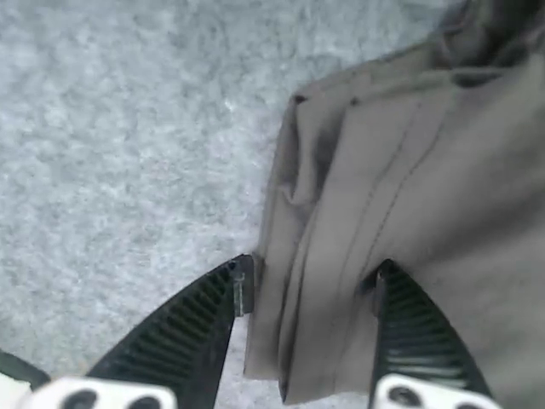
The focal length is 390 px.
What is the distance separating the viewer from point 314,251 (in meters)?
0.118

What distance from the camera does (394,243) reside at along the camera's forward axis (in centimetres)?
11.5

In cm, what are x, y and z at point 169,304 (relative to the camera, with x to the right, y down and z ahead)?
(-2.6, 2.7, 10.2)

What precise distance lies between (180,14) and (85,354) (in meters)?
0.144

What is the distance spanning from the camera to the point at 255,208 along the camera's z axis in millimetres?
123

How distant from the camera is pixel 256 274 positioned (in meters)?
0.130

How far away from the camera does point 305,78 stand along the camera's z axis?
0.103 m

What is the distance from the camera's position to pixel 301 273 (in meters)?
0.124

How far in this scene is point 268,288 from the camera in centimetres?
13.0

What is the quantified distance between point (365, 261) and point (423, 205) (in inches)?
0.95

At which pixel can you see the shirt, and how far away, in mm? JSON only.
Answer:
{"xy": [426, 161], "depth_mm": 103}

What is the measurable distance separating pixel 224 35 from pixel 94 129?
46mm

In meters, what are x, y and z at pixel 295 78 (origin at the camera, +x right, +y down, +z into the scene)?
(0.007, -0.032, 0.103)

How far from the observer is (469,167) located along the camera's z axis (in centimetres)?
10.3

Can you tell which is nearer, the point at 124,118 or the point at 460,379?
the point at 460,379

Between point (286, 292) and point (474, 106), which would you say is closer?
point (474, 106)

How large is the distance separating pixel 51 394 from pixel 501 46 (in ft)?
0.401
